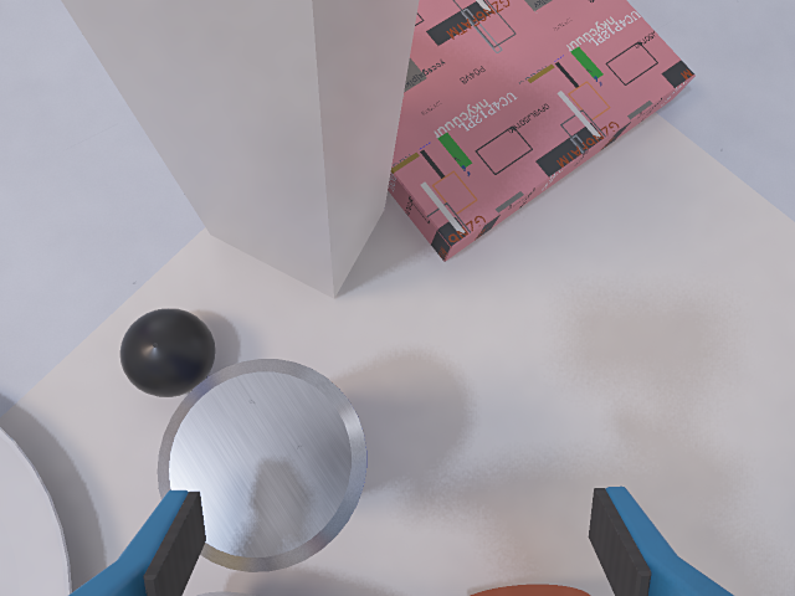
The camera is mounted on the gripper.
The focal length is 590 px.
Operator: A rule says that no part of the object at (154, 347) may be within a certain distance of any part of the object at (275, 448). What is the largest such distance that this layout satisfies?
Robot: ~1 in
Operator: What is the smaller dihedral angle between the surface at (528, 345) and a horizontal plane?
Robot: ~0 deg
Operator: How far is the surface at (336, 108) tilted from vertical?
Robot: ~0 deg
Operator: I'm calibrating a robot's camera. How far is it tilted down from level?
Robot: ~75 deg
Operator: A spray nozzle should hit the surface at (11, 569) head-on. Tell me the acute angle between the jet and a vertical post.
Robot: ~2 deg
